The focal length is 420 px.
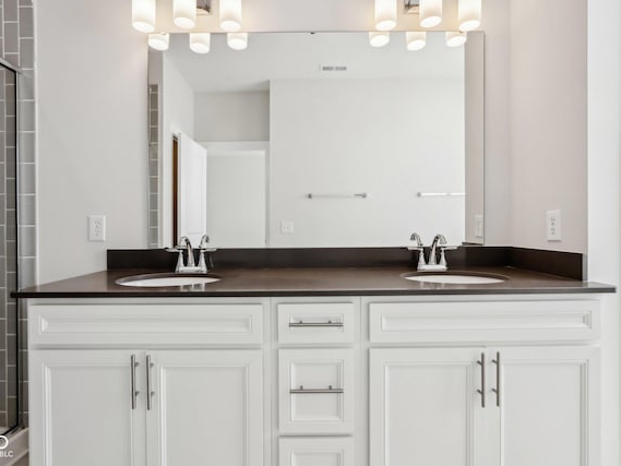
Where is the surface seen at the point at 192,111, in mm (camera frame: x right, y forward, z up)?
(-551, 1968, 566)

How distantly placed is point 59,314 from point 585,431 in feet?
5.59

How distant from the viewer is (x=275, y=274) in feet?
5.67

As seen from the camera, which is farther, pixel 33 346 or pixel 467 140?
pixel 467 140

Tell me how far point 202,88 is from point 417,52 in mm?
1017

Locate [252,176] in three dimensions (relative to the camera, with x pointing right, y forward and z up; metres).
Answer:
(-0.27, 1.96, 0.26)

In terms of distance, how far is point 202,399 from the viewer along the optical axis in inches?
52.0

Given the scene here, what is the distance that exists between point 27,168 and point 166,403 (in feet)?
4.30

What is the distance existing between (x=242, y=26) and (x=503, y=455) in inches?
78.8

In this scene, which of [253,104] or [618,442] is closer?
[618,442]

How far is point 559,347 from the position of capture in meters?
1.33

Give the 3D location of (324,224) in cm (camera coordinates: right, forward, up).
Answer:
(7, 197, 4)

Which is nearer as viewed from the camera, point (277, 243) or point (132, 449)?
point (132, 449)

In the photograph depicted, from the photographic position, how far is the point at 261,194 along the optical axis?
1.96 meters

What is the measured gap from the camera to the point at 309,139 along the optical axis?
1961 millimetres

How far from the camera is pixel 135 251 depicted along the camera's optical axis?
193cm

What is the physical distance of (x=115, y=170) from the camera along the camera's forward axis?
1931mm

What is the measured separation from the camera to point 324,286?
4.59ft

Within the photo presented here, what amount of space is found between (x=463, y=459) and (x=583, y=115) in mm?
1238

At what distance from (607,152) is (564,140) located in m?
0.15

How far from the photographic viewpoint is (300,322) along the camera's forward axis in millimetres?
1328
